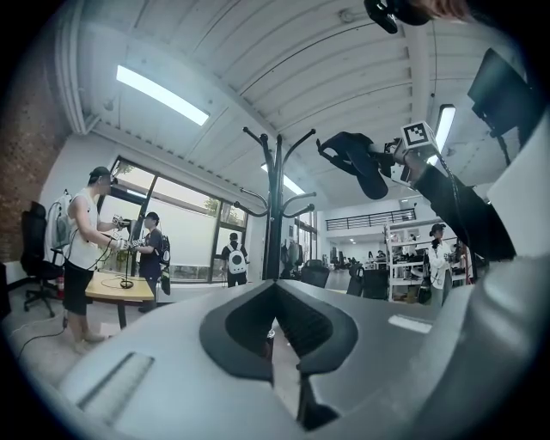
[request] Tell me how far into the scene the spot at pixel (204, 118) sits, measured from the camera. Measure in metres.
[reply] Roughly 1.10 m.
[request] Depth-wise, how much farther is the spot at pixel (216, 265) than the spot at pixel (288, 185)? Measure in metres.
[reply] Roughly 0.57 m.
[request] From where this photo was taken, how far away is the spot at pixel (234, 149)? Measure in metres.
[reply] Roughly 2.03 m.
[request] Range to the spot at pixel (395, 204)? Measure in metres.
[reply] Roughly 4.35 m.
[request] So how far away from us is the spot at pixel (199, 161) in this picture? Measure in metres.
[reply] Roughly 2.32 m.
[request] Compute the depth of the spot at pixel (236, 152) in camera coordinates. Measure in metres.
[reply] Roughly 2.11 m.
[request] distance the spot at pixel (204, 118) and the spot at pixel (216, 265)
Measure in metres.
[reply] Roughly 3.03 m.
